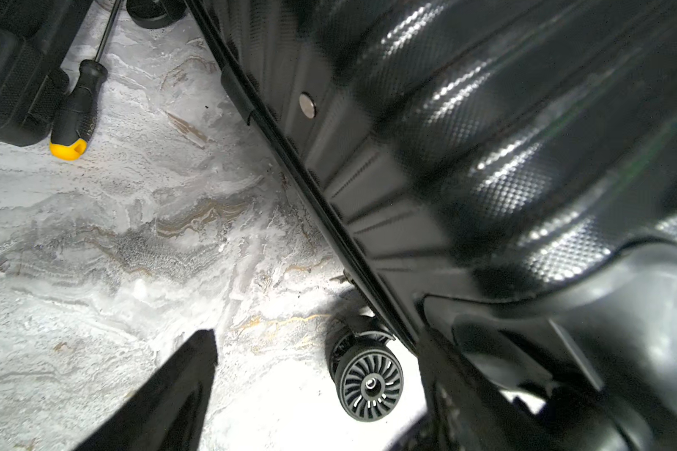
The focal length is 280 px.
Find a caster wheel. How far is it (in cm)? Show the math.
Location: (369, 378)
Edge pixels: (342, 355), (394, 407)
Span in pixels = sqrt((394 - 342)^2 + (407 - 355)^2) = 74 px
Actual span ≈ 5.5 cm
Depth = focal length * actual span / span in pixels = 280 * 5.5 / 74 = 20.8 cm
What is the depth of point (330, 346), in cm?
25.2
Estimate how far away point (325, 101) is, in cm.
9.4
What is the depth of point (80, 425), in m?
0.216
